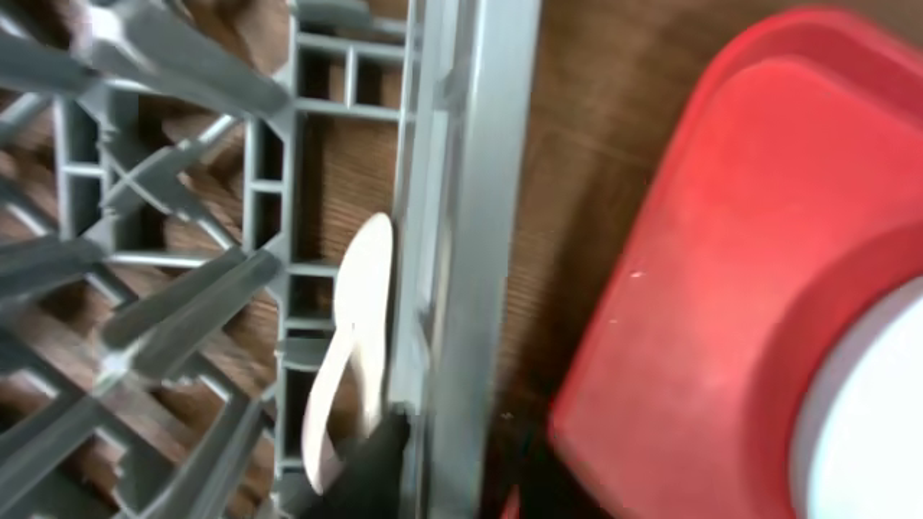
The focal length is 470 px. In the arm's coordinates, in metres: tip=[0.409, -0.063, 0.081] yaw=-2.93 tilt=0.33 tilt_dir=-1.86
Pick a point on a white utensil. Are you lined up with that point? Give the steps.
White utensil: pixel (361, 312)
Going straight down, the gripper lands at: (457, 426)
Error right in the picture ≈ -0.020 m
Error up in the picture ≈ 0.015 m
Picture right, in the arm's axes = (cos(yaw), sin(yaw)) = (cos(-2.93), sin(-2.93)) = (-0.978, -0.210)
Picture up, in the arm's axes = (-sin(yaw), cos(yaw)) = (0.210, -0.978)
Move = error right × picture right + error up × picture up = -0.020 × (-0.978, -0.210) + 0.015 × (0.210, -0.978) = (0.023, -0.010) m
Goal = tip + move = (0.409, -0.063) + (0.023, -0.010) = (0.432, -0.073) m
Length of the move = √(0.023² + (-0.010)²) = 0.025 m
Lined up (within 0.02 m)? 0.025 ≥ 0.02, so no
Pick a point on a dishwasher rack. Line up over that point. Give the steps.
Dishwasher rack: pixel (478, 172)
Going straight down, the gripper lands at: (457, 426)
Error right in the picture ≈ -0.002 m
Error up in the picture ≈ 0.051 m
Picture right, in the arm's axes = (cos(yaw), sin(yaw)) = (cos(-2.93), sin(-2.93)) = (-0.978, -0.210)
Picture up, in the arm's axes = (-sin(yaw), cos(yaw)) = (0.210, -0.978)
Move = error right × picture right + error up × picture up = -0.002 × (-0.978, -0.210) + 0.051 × (0.210, -0.978) = (0.013, -0.049) m
Goal = tip + move = (0.409, -0.063) + (0.013, -0.049) = (0.422, -0.112) m
Length of the move = √(0.013² + (-0.049)²) = 0.051 m
Lined up before the move (within 0.02 m)? 0.051 ≥ 0.02, so no
